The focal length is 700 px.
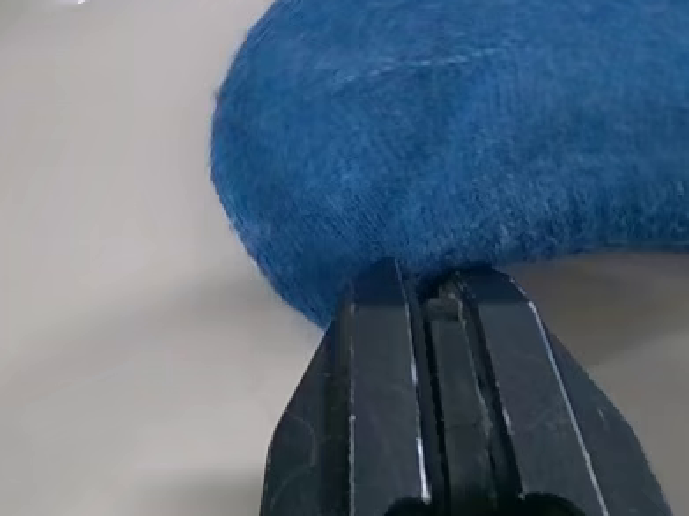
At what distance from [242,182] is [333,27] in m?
0.029

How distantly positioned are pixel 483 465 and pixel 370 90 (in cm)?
6.1

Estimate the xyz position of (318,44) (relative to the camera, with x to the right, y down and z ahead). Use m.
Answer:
(-0.004, -0.034, 0.108)

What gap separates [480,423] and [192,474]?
0.050 m

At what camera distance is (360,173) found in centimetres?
9.9

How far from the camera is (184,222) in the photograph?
110 millimetres

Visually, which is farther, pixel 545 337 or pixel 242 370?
pixel 242 370

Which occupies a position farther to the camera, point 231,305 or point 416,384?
point 231,305

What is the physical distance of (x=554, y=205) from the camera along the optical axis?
90 millimetres

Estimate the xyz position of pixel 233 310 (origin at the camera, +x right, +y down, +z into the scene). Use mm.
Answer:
(-16, 8, 105)

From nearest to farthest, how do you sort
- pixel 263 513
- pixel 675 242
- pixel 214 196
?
pixel 263 513 → pixel 675 242 → pixel 214 196

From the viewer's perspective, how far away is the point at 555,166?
0.300 feet

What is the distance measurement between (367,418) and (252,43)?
2.94 inches

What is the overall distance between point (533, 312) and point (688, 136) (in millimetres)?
37

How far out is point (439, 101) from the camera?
101mm

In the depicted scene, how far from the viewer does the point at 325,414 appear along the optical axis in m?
0.066

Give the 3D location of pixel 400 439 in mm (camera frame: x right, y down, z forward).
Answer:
(5, 16, 61)

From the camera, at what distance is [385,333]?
0.234 ft

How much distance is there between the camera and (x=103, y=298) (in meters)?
0.108

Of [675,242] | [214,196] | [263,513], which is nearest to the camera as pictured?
[263,513]

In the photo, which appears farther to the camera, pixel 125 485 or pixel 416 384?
pixel 125 485

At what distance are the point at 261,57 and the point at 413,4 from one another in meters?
0.026

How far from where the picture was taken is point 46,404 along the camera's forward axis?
0.344 ft
